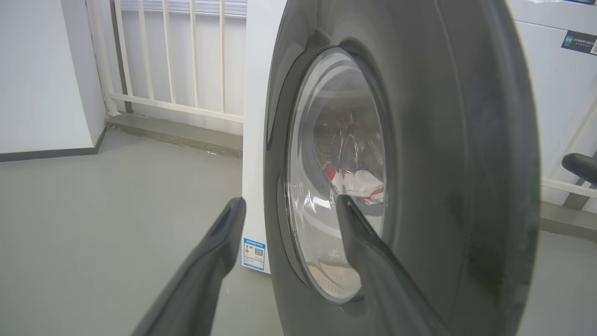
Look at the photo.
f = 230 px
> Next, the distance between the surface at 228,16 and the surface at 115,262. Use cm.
100.2 centimetres or so.
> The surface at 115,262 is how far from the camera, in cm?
Depth: 60.8 centimetres.
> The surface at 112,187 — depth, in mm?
It's about 900 millimetres away.
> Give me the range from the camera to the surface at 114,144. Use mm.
Around 1244 millimetres.
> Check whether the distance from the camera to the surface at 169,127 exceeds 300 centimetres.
no
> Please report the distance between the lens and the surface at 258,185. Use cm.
Looks like 51.0 centimetres.
